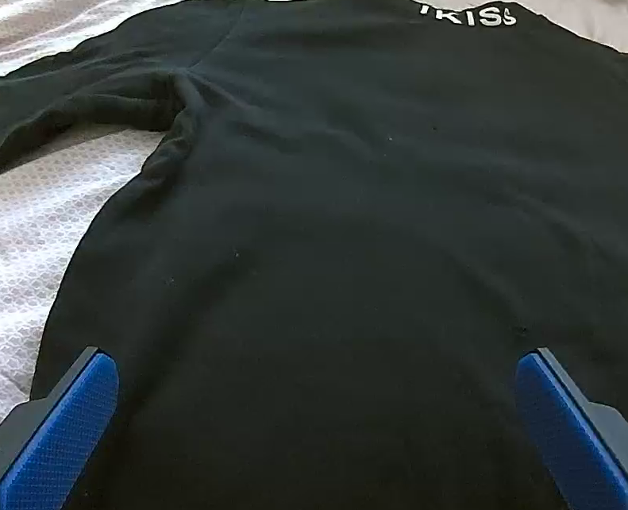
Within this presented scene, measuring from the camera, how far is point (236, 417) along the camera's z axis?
15.7 cm

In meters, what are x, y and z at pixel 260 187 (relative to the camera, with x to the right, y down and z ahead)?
(-0.025, -0.031, 0.227)

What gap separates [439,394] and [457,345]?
0.075 feet

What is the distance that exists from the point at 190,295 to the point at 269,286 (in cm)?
3.1

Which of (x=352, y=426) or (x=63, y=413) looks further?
(x=352, y=426)

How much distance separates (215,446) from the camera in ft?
0.494

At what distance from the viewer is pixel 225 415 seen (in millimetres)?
157

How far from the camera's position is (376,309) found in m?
0.190

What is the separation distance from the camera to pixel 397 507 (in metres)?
0.146

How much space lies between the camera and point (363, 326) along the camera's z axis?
0.606 feet

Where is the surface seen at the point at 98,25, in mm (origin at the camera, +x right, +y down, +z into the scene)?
(-185, -193, 356)

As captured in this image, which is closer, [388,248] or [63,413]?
[63,413]

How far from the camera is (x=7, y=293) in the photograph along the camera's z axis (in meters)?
0.180

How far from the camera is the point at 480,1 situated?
42.0 centimetres

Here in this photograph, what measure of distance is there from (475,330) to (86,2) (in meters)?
0.419

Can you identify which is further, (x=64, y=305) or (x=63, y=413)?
(x=64, y=305)

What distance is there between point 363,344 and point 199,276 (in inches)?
2.70

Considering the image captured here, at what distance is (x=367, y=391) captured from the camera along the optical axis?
0.168 metres

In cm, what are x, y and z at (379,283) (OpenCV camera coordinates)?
(2.7, 1.2, 19.9)

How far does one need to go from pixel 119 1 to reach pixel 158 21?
0.329 ft

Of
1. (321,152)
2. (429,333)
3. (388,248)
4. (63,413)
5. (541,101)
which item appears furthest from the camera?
(541,101)

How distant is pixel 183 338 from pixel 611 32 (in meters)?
0.512

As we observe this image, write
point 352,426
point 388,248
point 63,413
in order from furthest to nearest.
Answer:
point 388,248 > point 352,426 > point 63,413
